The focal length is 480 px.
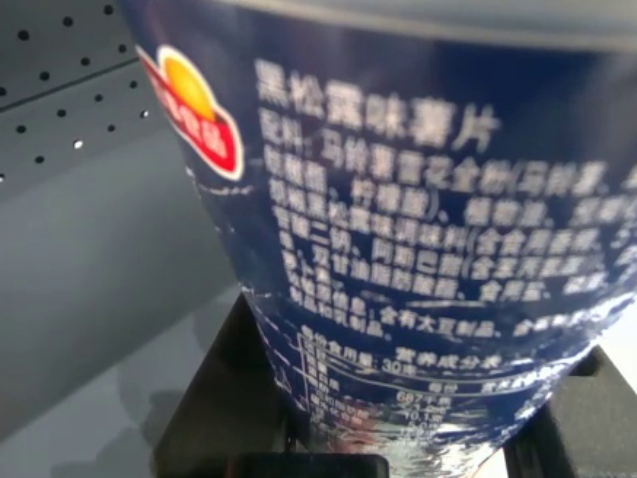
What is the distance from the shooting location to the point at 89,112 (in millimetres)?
322

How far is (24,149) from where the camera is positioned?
0.304 metres

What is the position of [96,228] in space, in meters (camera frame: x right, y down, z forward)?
(-0.133, -0.006, 0.299)

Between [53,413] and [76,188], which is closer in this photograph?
[53,413]

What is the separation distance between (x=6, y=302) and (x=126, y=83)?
0.156 m

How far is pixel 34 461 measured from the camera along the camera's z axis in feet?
0.716

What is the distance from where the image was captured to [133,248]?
29.2cm

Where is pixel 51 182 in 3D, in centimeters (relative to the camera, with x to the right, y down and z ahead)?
(-17.0, -3.6, 31.9)

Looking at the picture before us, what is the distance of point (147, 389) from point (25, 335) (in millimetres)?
72

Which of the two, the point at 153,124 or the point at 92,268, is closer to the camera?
the point at 92,268

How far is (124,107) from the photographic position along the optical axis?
1.105 ft

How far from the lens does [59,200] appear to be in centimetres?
31.0

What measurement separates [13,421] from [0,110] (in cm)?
17.6

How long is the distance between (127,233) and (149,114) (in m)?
0.102

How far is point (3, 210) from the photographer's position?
0.990 feet

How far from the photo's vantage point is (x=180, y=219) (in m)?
0.308

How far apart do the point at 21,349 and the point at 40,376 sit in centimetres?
1.9

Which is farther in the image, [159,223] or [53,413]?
[159,223]

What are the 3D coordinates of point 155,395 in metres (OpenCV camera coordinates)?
(-0.079, 0.077, 0.238)

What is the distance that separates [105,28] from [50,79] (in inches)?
1.77

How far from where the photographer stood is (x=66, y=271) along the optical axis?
0.279 metres
